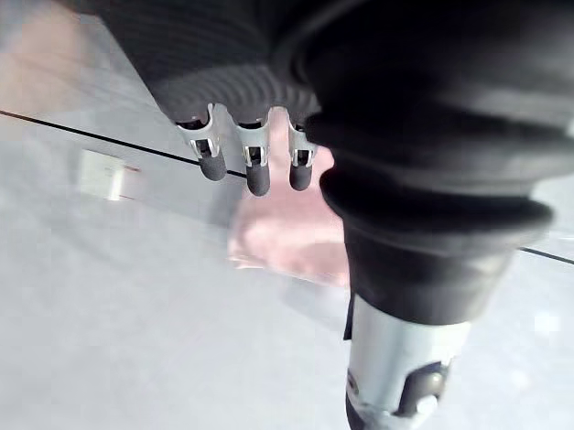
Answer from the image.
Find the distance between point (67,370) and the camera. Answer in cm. 64.6
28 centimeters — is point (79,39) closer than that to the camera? No.
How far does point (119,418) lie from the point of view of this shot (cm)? 64.0
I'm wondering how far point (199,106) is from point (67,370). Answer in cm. 83.0
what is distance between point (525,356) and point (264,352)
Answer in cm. 47.0
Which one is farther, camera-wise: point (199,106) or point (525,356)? point (525,356)
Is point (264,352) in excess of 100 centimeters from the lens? No.
